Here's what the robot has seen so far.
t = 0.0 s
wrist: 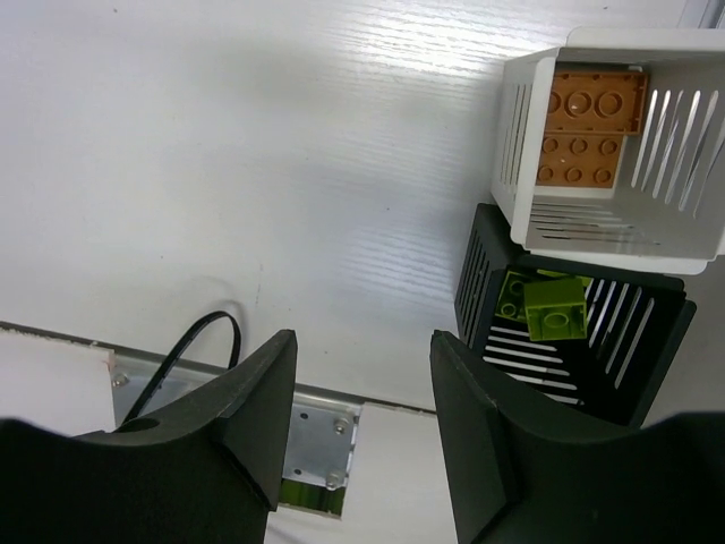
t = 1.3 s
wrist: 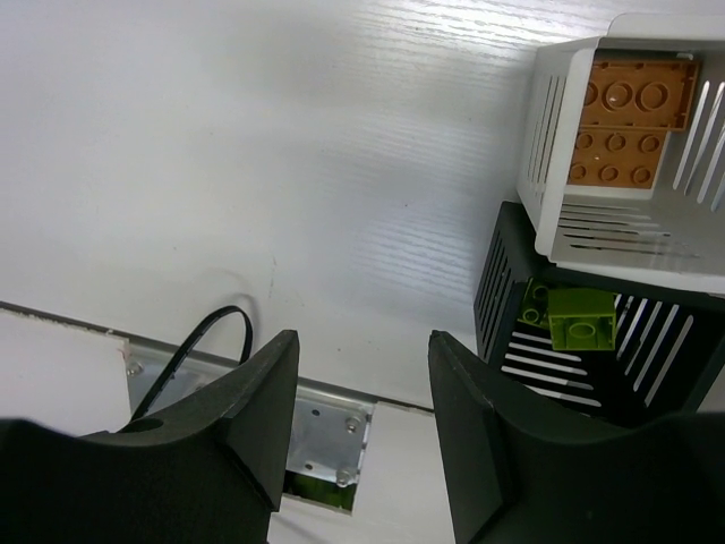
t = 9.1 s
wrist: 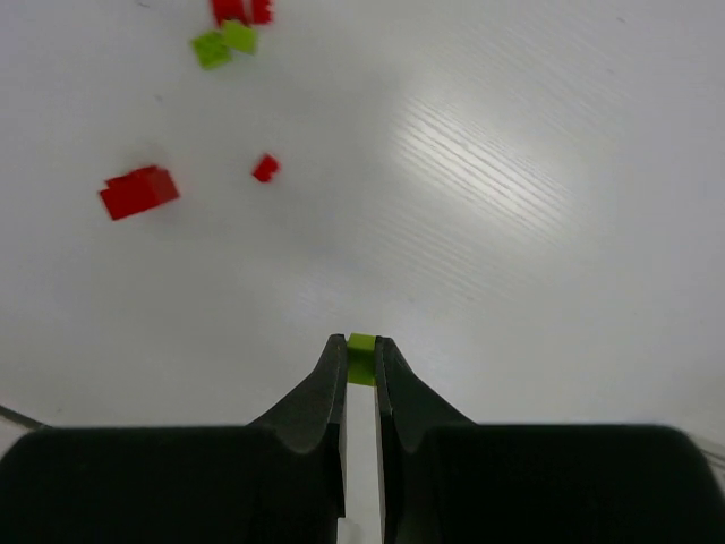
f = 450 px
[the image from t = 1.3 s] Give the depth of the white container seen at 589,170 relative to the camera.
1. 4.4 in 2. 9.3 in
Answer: 2.
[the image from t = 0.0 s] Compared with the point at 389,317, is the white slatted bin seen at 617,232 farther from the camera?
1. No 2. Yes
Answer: 1.
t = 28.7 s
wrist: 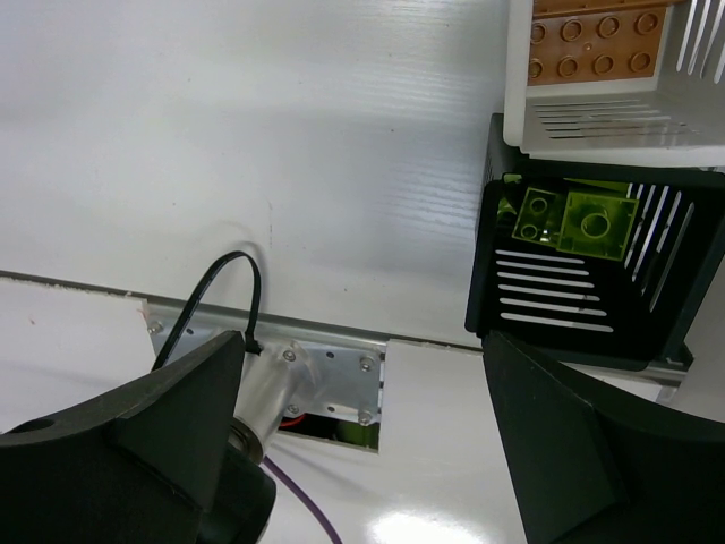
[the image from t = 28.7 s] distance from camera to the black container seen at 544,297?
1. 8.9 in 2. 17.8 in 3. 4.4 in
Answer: 1.
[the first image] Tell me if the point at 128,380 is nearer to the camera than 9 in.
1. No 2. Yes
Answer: 1.
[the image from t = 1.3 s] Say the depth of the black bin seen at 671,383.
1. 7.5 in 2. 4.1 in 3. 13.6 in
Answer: 1.
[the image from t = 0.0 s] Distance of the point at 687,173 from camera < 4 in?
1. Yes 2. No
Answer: 2.
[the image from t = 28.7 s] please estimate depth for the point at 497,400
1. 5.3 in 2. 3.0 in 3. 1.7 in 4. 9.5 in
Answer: 1.
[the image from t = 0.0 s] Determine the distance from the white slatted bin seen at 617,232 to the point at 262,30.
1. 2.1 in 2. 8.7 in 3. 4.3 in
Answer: 2.
